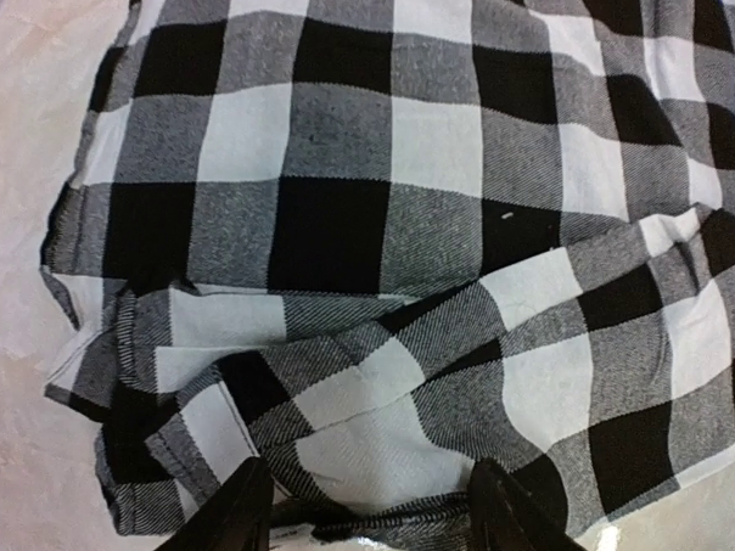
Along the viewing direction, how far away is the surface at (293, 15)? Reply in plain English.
That's 15.8 cm.

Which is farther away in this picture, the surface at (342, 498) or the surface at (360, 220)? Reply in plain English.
The surface at (360, 220) is the farther one.

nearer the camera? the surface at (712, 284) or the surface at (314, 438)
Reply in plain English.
The surface at (314, 438) is the nearer one.

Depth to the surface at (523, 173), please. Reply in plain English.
Approximately 15.8 cm.

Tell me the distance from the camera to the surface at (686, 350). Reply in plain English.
13.4 cm from the camera.

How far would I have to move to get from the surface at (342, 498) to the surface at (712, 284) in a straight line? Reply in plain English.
Roughly 17.1 cm.

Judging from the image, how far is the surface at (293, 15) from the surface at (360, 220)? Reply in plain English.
It's about 10.2 cm.

